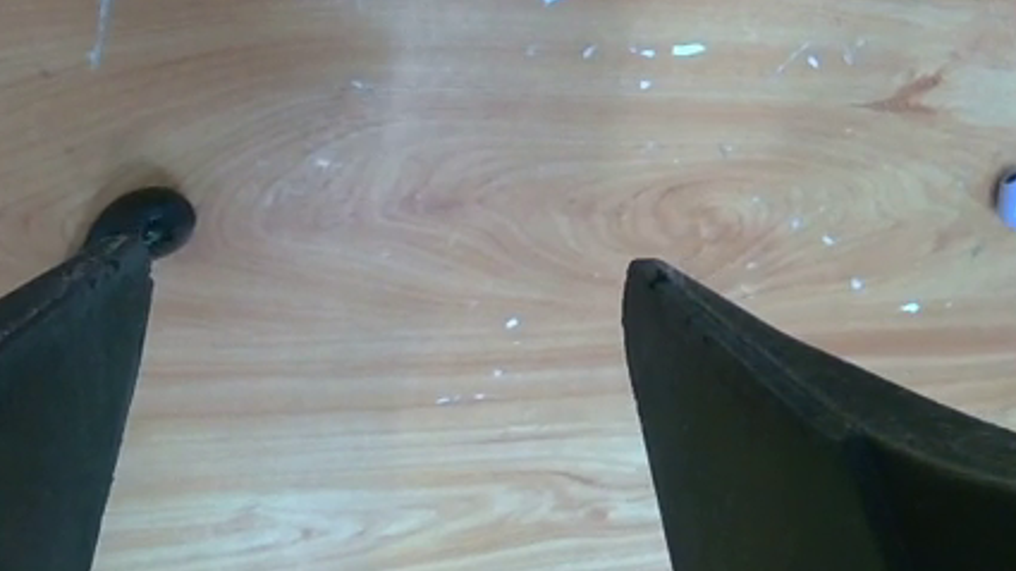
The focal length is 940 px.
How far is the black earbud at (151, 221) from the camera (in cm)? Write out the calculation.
Real size ≈ 1.9 cm
Endpoints: (101, 215), (193, 227)
Size in the image = √((193 - 101)² + (227 - 215)²) = 93 px
Distance from the camera = focal length · real size / size in the image = 940 · 1.9 / 93 = 19.2 cm
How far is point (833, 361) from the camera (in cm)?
9.8
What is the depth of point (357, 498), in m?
0.237
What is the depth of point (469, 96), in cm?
20.6
